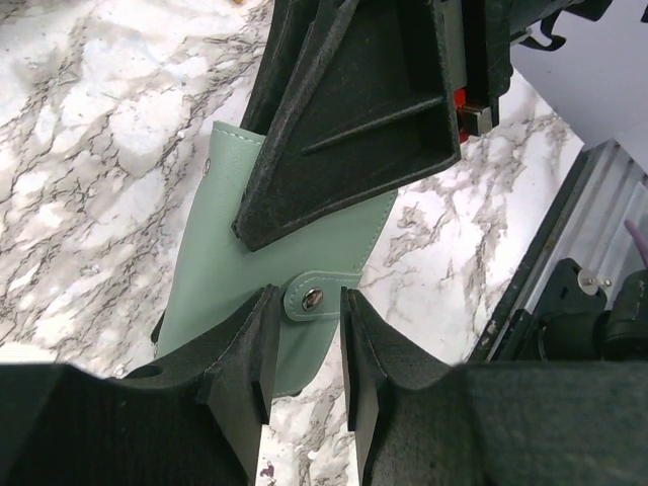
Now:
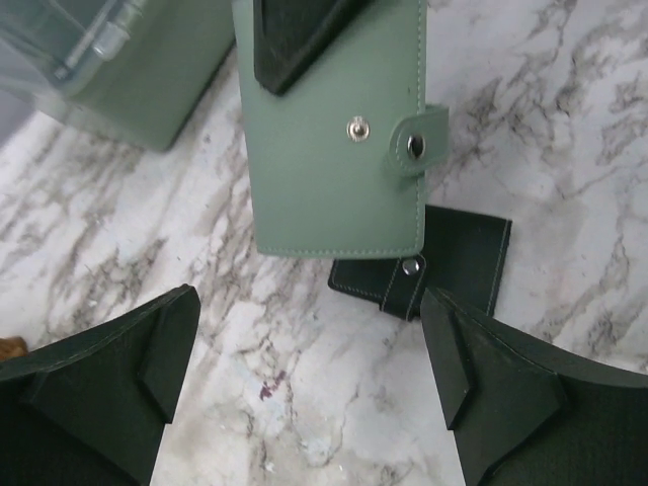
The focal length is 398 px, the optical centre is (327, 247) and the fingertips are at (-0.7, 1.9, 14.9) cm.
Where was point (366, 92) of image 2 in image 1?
[319, 262]
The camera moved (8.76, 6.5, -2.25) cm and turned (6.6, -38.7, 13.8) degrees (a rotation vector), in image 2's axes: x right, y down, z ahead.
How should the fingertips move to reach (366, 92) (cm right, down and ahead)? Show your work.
Same point in image 1: (319, 262)
Lens distortion: small
Without the rotation = (319, 262) rotated by (-6.6, 38.7, -13.8) degrees = (644, 282)
Disparity in x = 644 - 366 = 278 px
Pixels from centre = 644 - 327 = 317 px
Depth = (focal length * move right - pixels from centre * move ahead) / disparity = (398 * 8.76 - 317 * (-2.25)) / 278 = (3486.48 - (-713.25)) / 278 = 4199.73 / 278 = 15.1 cm
Right of the camera = (x - centre x) * depth / focal length = (366 - 327) * 15.1 / 398 = 1.5 cm
Down from the camera = (y - centre y) * depth / focal length = (92 - 247) * 15.1 / 398 = -5.9 cm
From the fingertips = (right, down, depth) - fingertips = (1.5, -5.9, 15.1) - (-0.7, 1.9, 14.9) = (2.2, -7.8, 0.2) cm
Would the fingertips close on that exact spot? no
